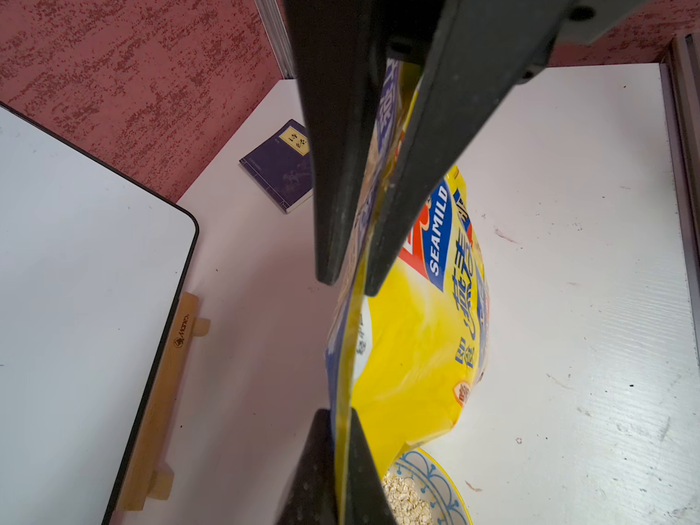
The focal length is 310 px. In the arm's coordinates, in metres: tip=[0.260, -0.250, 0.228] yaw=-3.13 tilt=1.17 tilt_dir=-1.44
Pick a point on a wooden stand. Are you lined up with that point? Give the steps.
Wooden stand: at (147, 482)
Spot straight below the gripper: (402, 478)
Error right in the picture ≈ -0.218 m
Error up in the picture ≈ 0.000 m
Picture right, in the arm's axes = (cos(yaw), sin(yaw)) = (cos(-3.13), sin(-3.13)) = (-1.000, -0.012)
Picture up, in the arm's axes = (-sin(yaw), cos(yaw)) = (0.012, -1.000)
Move = error right · picture right + error up · picture up = -0.218 · (-1.000, -0.012) + 0.000 · (0.012, -1.000) = (0.218, 0.003) m
Goal = tip + move = (0.260, -0.250) + (0.218, 0.003) = (0.478, -0.247) m
Length of the move = √(0.218² + 0.003²) = 0.218 m
Lined up (within 0.02 m)? 0.218 ≥ 0.02, so no
